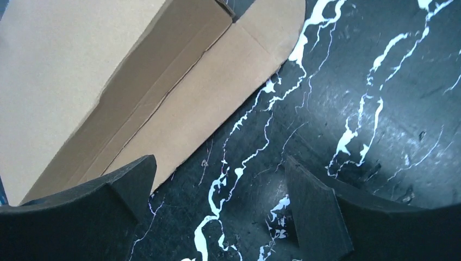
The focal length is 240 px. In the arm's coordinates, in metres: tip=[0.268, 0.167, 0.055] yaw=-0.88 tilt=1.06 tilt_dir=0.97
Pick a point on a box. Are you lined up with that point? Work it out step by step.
Box: pixel (122, 87)
Where the gripper would land if lowered straight down: (242, 160)
Gap right in the image ≈ -0.073 m
Gap up in the image ≈ 0.056 m
Image right, in the arm's axes = (cos(yaw), sin(yaw)) = (cos(-0.88), sin(-0.88)) = (0.637, -0.771)
Image up, in the arm's axes = (-sin(yaw), cos(yaw)) = (0.771, 0.637)
Move = gap right * image right + gap up * image up = -0.073 * (0.637, -0.771) + 0.056 * (0.771, 0.637) = (-0.003, 0.092) m
Target = tip + move = (0.268, 0.167) + (-0.003, 0.092) = (0.265, 0.259) m
Length of the move = sqrt((-0.003)^2 + 0.092^2) = 0.092 m
Lined up (within 0.02 m)? 0.092 >= 0.02, so no
